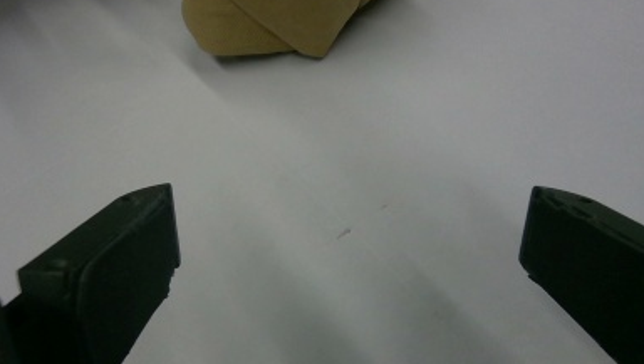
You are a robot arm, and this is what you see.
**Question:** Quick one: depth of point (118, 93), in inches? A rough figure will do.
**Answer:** Around 8 inches.

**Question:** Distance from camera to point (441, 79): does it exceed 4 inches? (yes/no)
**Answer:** yes

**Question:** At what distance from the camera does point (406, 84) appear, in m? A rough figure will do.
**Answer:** I'd say 0.17 metres.

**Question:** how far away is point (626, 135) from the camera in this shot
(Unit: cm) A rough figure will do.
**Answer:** The depth is 15 centimetres.

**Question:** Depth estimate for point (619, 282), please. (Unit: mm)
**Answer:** Close to 68 millimetres.

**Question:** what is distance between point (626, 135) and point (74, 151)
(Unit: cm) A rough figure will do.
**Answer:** Roughly 24 centimetres in a straight line.

